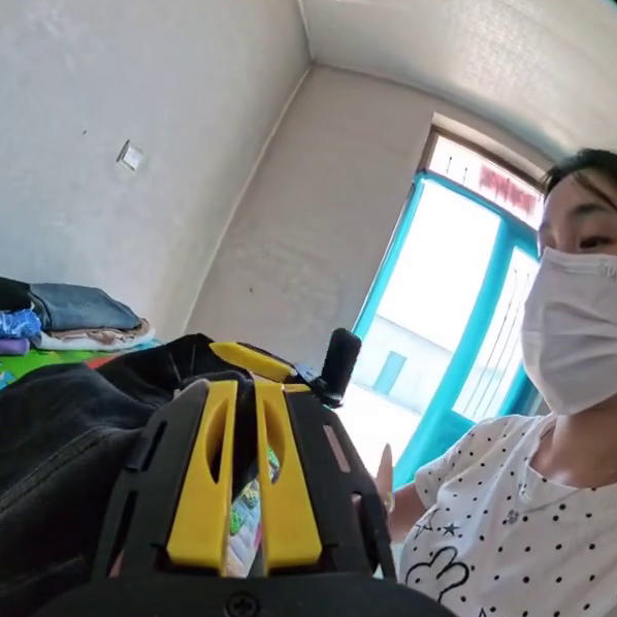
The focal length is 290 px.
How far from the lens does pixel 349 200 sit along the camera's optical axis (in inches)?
78.57

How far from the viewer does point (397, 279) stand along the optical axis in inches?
86.85

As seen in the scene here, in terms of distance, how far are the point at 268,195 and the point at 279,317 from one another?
2.839 ft

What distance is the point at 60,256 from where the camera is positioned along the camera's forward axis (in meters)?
0.852

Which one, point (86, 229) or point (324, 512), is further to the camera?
point (86, 229)

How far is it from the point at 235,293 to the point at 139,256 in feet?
2.504

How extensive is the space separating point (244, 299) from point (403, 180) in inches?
55.86

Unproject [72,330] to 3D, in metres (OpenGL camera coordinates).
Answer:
(-0.669, -0.030, -0.659)

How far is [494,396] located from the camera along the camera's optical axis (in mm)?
2157

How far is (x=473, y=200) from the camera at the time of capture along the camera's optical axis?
208.4 centimetres

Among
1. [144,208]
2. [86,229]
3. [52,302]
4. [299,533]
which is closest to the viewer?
[299,533]

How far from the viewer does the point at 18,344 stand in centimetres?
45.9

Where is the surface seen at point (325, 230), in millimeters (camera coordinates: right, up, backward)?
(123, 526, -1984)

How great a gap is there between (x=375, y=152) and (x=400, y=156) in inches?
7.42

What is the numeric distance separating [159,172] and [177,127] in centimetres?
25.1

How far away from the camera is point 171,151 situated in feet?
4.078

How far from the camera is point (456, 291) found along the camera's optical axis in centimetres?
218.2

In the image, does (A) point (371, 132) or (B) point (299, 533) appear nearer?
(B) point (299, 533)

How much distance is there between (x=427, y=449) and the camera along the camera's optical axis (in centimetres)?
200.1

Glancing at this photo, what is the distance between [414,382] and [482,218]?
56.66 inches

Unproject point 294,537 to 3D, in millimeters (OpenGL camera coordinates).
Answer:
(-1, -53, -54)

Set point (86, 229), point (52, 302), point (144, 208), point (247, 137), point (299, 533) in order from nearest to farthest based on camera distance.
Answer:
1. point (299, 533)
2. point (52, 302)
3. point (86, 229)
4. point (144, 208)
5. point (247, 137)

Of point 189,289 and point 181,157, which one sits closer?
point 181,157
